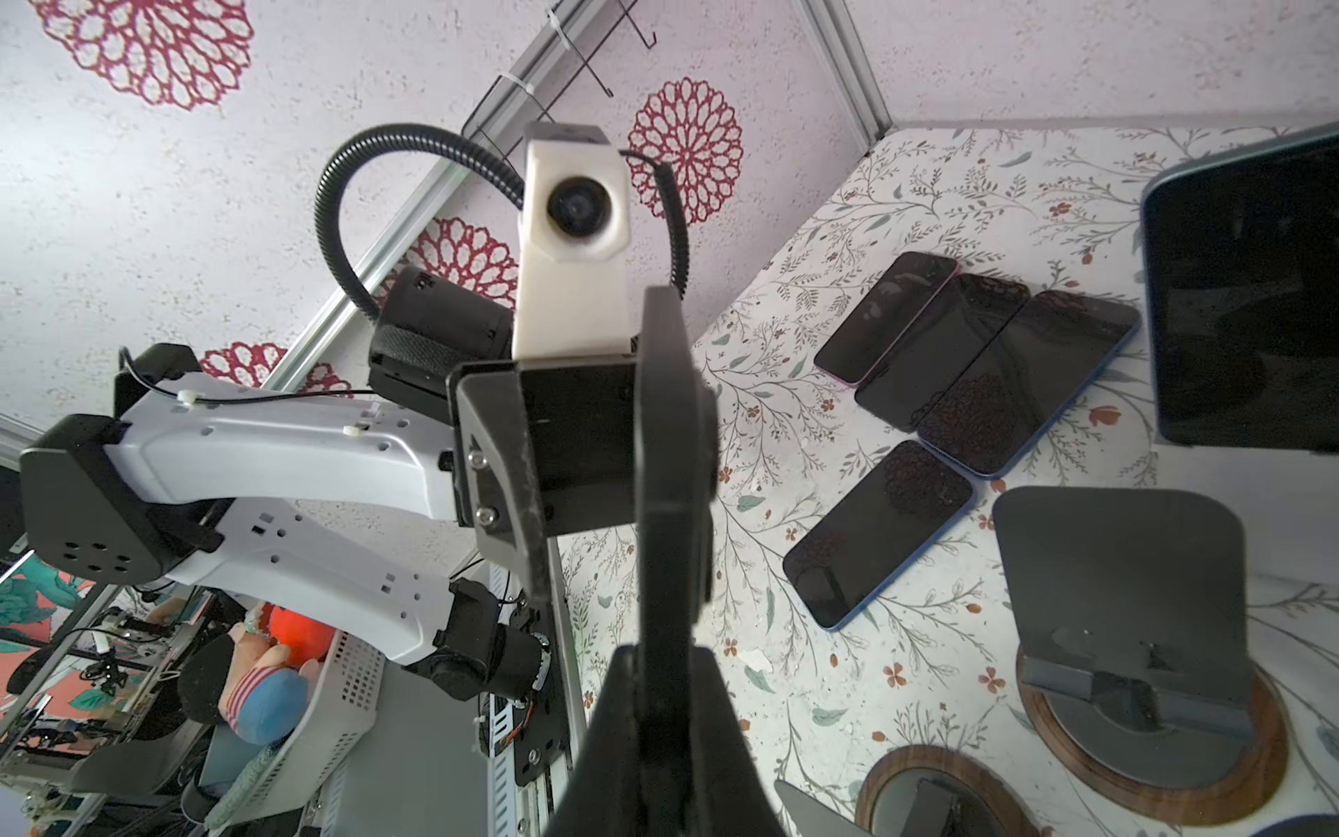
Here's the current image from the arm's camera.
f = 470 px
### Could you check which is nearer to the camera, the dark phone seen at column 973, row 306 or the white basket? Answer in a sentence.
The nearer one is the dark phone.

### Estimate the actual length of the dark phone seen at column 973, row 306. Tell me briefly.
Roughly 14.8 cm.

